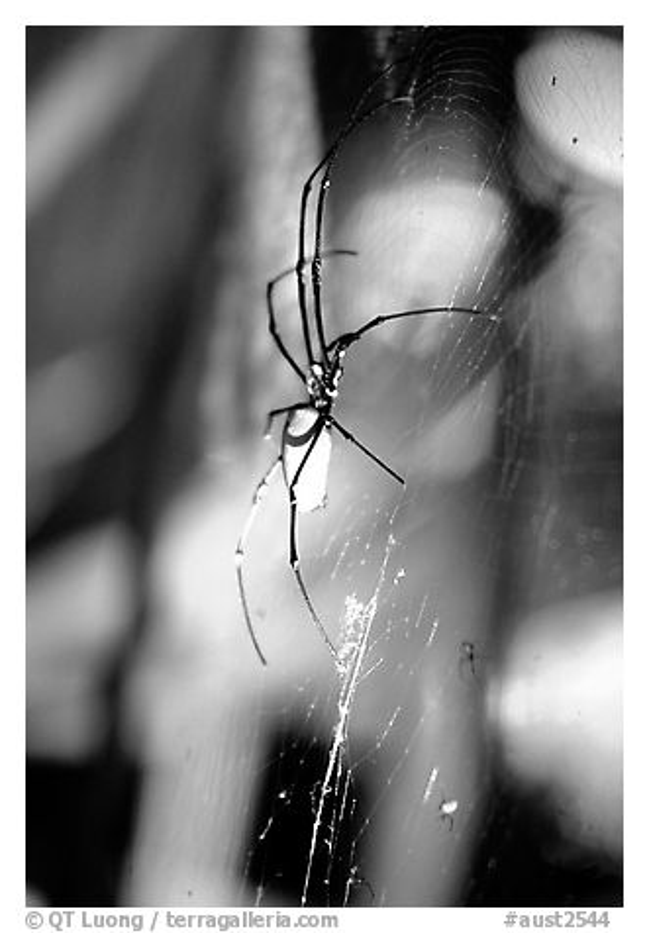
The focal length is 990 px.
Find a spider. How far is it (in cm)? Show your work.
Position in the image: (318, 383)
Edges: (265, 659), (371, 89)
Size in the image = √((371 − 265)² + (659 − 89)²) = 580 px
True size ≈ 14.0 cm
Depth = focal length × true size / size in the image = 990 × 14.0 / 580 = 23.9 cm
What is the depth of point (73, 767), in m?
0.235
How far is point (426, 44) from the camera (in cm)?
21.2
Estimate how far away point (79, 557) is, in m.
0.238
